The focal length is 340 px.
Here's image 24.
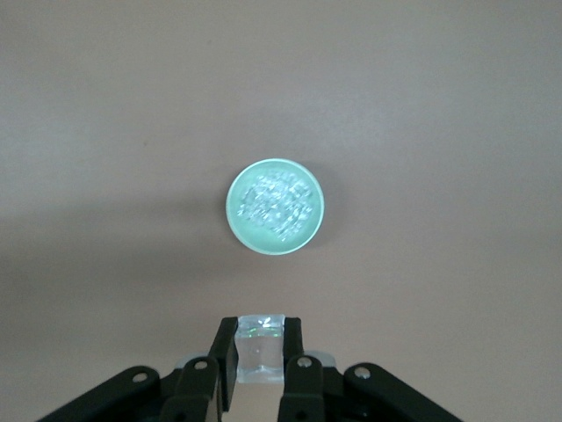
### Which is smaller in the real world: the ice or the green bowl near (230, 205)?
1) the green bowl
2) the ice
2

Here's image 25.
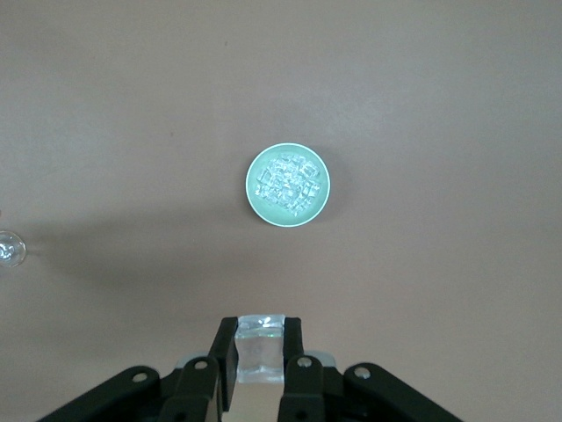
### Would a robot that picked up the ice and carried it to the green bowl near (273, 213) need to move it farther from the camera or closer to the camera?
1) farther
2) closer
1

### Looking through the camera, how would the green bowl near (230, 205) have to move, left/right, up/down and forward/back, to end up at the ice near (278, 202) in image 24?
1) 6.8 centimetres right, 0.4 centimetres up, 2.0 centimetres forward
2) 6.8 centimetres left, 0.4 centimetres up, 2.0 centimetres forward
1

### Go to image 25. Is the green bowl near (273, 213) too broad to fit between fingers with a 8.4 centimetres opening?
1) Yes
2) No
1

